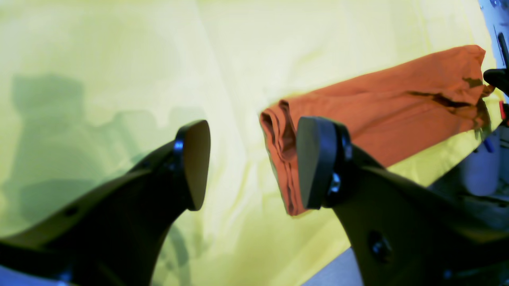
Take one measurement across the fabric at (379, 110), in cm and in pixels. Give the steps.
True size ≈ 15.9 cm
Edge pixels: (368, 74), (395, 162)
Size in the image = sqrt((395 - 368)^2 + (162 - 74)^2) = 92 px
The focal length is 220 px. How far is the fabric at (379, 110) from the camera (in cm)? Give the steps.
Depth = focal length * true size / size in the image = 220 * 15.9 / 92 = 38.0 cm
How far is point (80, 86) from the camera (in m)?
0.187
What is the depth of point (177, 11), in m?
0.229
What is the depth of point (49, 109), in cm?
17.5
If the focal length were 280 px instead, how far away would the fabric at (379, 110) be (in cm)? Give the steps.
Depth = focal length * true size / size in the image = 280 * 15.9 / 92 = 48.4 cm
